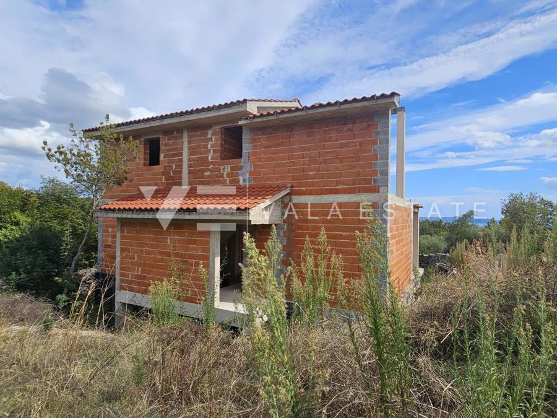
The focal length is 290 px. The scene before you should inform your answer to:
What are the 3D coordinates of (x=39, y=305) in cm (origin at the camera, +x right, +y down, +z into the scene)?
(-602, 246, 817)

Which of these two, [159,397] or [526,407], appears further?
[159,397]

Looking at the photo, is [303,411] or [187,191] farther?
[187,191]

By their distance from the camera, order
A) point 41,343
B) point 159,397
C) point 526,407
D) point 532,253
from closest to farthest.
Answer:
point 526,407, point 159,397, point 41,343, point 532,253

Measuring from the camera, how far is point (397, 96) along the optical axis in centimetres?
597

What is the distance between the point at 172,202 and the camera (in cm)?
803

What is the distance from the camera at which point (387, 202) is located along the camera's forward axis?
6130 millimetres

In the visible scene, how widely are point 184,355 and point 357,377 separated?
2.07 meters

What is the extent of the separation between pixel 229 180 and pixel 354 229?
4.12 meters

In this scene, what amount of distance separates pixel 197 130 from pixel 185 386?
781cm

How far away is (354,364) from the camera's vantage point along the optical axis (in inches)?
106

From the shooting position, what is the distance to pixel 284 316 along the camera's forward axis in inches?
82.7

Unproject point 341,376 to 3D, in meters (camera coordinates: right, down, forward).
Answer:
(0.61, 1.58, 2.67)

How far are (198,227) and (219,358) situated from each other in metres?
4.30

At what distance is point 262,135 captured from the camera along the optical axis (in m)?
8.04

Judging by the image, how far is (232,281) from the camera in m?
10.3

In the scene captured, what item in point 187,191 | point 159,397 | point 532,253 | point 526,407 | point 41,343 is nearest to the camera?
point 526,407

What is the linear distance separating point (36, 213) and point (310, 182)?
1771cm

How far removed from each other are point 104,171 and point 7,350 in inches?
263

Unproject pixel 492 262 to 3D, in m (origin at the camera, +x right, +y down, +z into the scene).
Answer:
(4.21, 1.04, 5.18)

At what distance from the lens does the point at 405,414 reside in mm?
1926

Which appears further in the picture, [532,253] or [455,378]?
[532,253]

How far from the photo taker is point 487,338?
1700 mm
